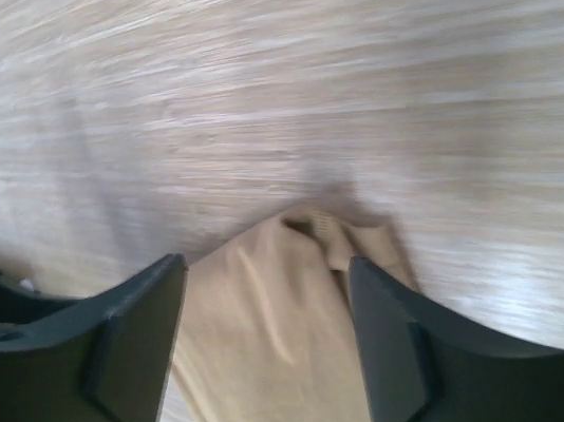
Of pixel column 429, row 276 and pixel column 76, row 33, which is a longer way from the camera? pixel column 76, row 33
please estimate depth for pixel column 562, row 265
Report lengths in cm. approx. 16.0 cm
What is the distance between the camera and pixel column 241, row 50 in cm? approx. 21.3 cm
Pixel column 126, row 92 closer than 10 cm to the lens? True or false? false
